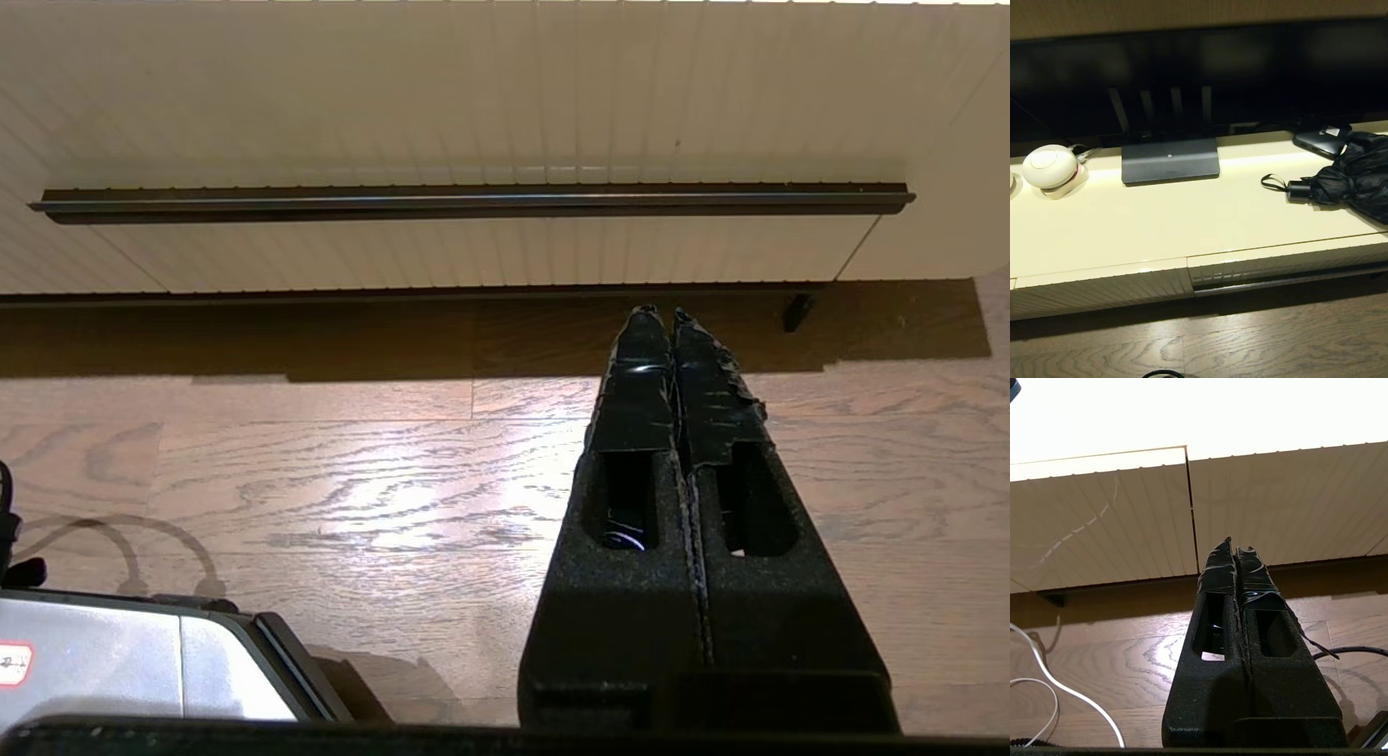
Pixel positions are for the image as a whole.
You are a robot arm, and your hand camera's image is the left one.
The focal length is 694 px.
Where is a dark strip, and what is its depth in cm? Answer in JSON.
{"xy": [470, 201], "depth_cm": 46.7}
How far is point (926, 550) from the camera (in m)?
0.665
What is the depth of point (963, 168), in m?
0.466
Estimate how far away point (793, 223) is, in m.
0.529
